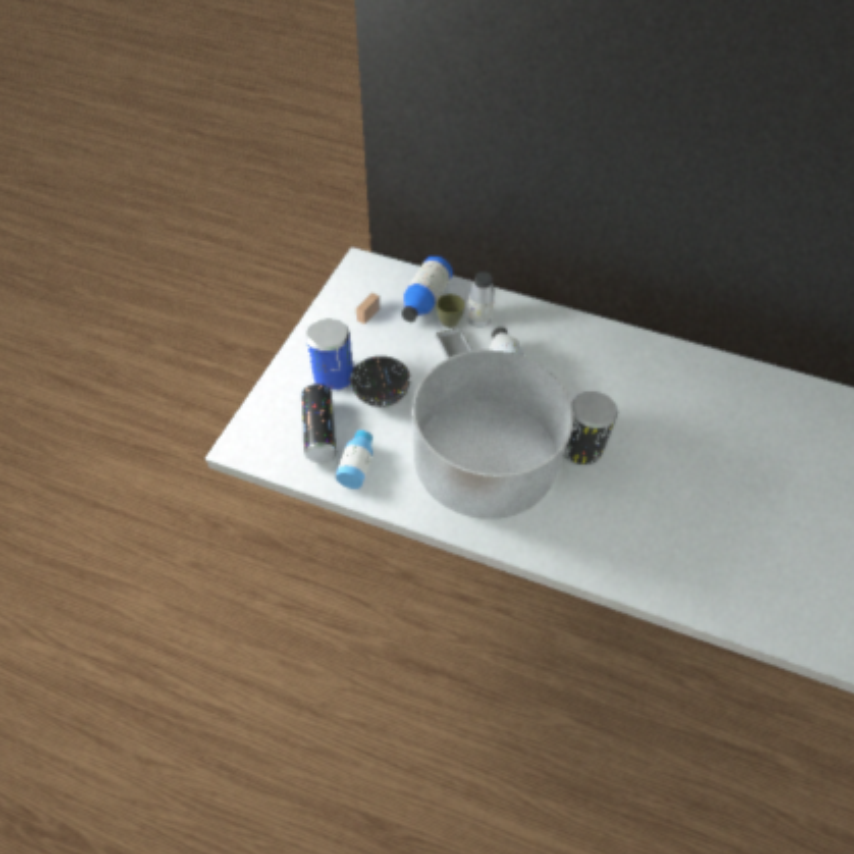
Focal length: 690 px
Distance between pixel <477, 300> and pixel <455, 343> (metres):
0.087 m
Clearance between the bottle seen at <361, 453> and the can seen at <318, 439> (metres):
0.012 m
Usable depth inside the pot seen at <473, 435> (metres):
0.118 m
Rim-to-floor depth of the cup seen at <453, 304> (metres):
0.039 m
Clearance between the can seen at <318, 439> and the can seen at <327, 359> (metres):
0.019 m
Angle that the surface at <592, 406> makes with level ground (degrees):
0°
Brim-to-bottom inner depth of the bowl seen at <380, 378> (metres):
0.041 m
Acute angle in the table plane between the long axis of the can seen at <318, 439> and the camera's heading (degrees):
9°
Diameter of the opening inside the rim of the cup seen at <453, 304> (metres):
0.049 m
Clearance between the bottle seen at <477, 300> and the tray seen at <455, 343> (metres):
0.028 m
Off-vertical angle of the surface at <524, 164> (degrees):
0°
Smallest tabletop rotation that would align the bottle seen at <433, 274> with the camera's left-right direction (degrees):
66°
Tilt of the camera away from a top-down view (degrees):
38°
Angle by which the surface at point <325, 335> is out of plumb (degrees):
89°
